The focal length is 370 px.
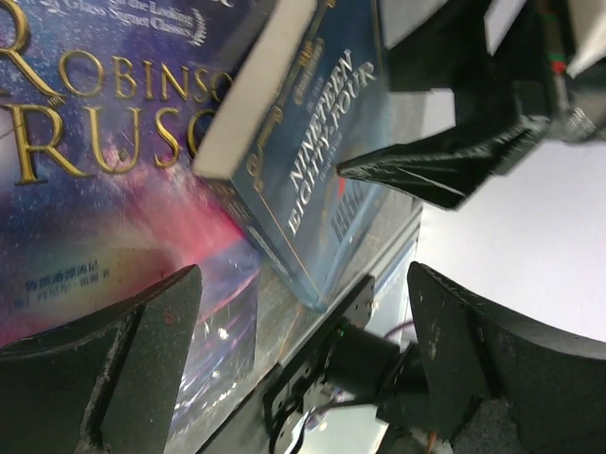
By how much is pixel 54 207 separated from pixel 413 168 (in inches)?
7.44

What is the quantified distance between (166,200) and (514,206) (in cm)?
51.5

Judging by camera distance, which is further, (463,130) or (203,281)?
(463,130)

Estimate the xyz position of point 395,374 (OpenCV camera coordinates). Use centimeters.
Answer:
(7.4, 12.4, 31.6)

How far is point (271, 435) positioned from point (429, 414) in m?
0.130

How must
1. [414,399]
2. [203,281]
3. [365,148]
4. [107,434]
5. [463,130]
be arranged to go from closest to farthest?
[107,434]
[203,281]
[463,130]
[365,148]
[414,399]

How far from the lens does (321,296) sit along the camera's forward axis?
0.937ft

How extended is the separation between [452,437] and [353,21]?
0.191 meters

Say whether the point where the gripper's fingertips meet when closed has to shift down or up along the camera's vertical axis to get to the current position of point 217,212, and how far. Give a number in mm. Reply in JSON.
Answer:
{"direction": "up", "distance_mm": 26}

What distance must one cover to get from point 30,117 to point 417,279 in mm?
129

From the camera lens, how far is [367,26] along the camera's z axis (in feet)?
0.681

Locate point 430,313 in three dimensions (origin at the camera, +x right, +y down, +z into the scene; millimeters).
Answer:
(40, 28, 122)

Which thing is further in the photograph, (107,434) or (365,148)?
(365,148)

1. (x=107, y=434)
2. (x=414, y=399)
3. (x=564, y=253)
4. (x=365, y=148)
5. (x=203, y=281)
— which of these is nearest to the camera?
(x=107, y=434)

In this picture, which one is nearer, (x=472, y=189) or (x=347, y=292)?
(x=472, y=189)

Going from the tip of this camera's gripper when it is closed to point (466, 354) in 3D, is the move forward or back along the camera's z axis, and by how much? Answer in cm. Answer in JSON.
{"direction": "back", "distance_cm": 5.4}

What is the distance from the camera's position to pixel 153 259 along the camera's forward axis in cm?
13.9

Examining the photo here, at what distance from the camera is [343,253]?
1.010 feet

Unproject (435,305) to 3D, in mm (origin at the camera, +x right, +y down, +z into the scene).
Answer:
(41, 24, 118)

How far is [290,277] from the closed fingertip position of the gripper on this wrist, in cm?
8.5

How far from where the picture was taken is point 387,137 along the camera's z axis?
303mm

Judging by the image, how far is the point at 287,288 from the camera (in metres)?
0.281

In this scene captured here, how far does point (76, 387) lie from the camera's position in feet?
0.230

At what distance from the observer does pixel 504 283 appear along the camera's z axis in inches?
22.82

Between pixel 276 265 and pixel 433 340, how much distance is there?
0.110 meters

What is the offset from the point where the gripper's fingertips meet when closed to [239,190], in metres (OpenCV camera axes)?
(-0.025, -0.033, -0.008)

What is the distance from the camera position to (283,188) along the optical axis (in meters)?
0.175
